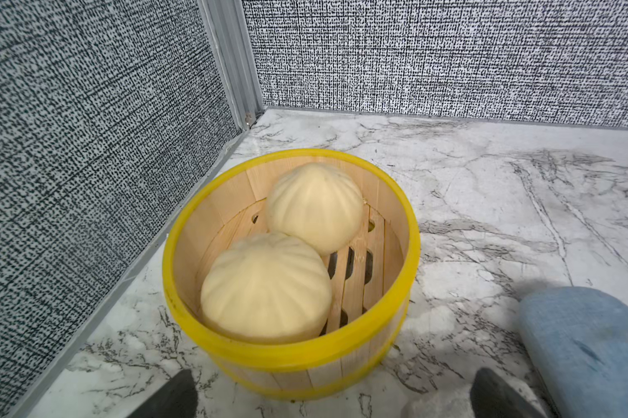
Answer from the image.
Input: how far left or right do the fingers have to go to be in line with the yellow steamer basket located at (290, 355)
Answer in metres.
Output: 0.016 m left
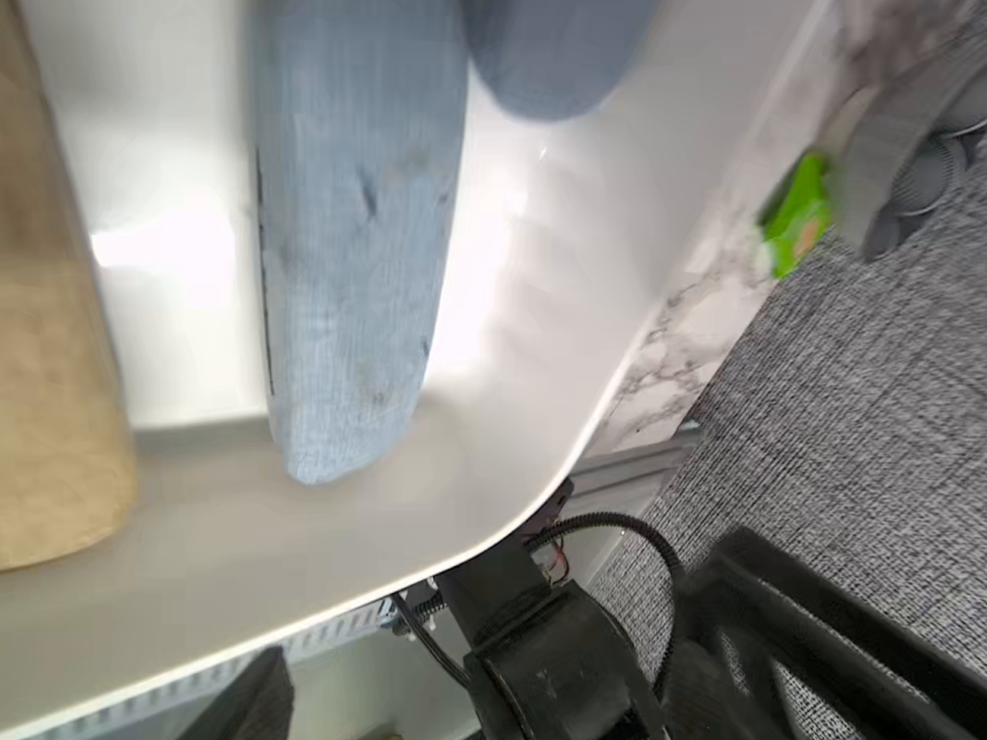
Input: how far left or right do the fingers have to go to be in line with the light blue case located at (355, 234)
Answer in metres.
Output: 0.031 m left
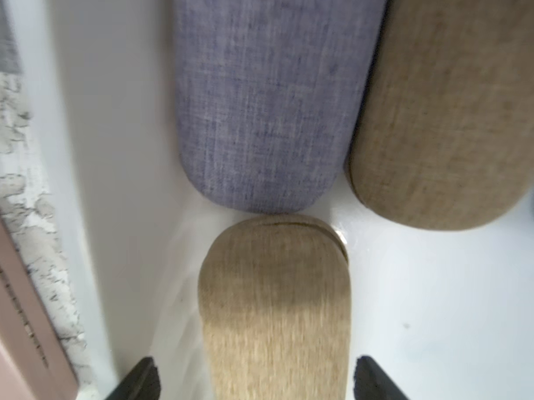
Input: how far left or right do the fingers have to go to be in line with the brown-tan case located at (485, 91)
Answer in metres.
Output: 0.064 m right
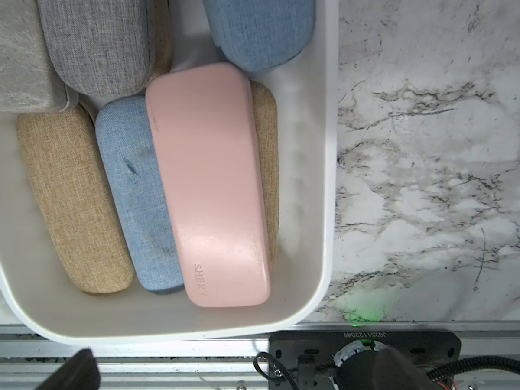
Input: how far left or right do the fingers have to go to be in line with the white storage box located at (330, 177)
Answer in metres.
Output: 0.061 m right
